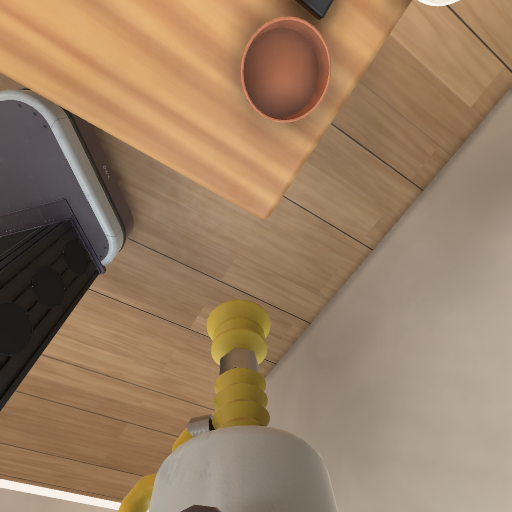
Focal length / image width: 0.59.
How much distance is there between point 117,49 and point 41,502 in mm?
2826

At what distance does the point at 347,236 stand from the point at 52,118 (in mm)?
1132

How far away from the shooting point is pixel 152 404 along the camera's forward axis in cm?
176.9

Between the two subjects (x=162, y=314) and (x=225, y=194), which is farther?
(x=162, y=314)

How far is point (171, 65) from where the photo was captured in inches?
15.89

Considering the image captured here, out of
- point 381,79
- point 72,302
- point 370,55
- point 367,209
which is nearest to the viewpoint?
point 370,55

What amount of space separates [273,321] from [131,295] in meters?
0.689

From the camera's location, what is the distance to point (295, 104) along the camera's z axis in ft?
1.420

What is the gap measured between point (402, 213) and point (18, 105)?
4.538 feet

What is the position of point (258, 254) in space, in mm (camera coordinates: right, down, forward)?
(11, -7, 1377)

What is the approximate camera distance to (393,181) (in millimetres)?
1271

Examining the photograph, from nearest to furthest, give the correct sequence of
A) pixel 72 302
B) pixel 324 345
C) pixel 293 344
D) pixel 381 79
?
1. pixel 72 302
2. pixel 381 79
3. pixel 324 345
4. pixel 293 344

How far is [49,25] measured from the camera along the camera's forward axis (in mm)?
375

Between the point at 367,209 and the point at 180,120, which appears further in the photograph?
the point at 367,209

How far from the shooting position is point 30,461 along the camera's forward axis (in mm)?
1919

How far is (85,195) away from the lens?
95.4 cm

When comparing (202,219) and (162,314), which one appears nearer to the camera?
(202,219)

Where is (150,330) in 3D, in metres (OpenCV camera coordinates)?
(-0.518, 0.366, 1.525)

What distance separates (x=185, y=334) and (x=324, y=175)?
1.000 m

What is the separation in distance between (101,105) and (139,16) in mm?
118

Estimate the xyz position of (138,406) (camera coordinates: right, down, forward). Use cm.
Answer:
(-66.9, 85.7, 176.8)

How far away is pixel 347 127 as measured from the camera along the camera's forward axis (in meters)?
1.160

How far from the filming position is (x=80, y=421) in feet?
5.864
